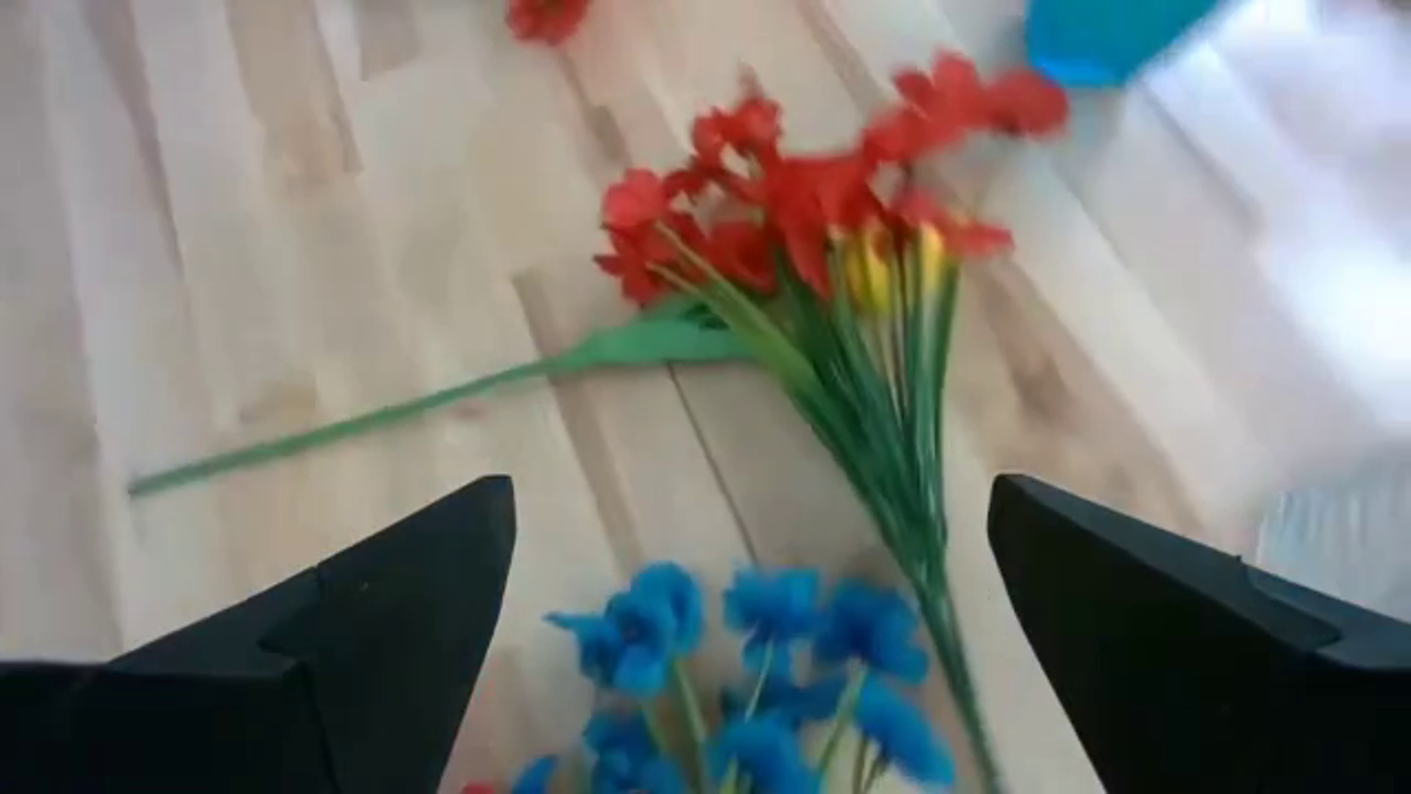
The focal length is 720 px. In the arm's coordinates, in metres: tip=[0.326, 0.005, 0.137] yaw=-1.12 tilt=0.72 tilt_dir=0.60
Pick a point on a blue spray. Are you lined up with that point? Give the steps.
Blue spray: at (768, 603)
Going straight down, the gripper lands at: (787, 583)
Offset right in the picture ≈ -0.006 m
Offset up in the picture ≈ -0.005 m
Picture right, in the arm's axes = (cos(yaw), sin(yaw)) = (cos(-1.12), sin(-1.12)) = (0.436, -0.900)
Picture up, in the arm's axes = (-sin(yaw), cos(yaw)) = (0.900, 0.436)
Move = offset right · picture right + offset up · picture up = -0.006 · (0.436, -0.900) + (-0.005) · (0.900, 0.436) = (-0.007, 0.003) m
Goal = tip + move = (0.326, 0.005) + (-0.007, 0.003) = (0.319, 0.008) m
Length of the move = √((-0.007)² + 0.003²) = 0.008 m
Lined up (within 0.02 m)? 0.008 < 0.02, so yes
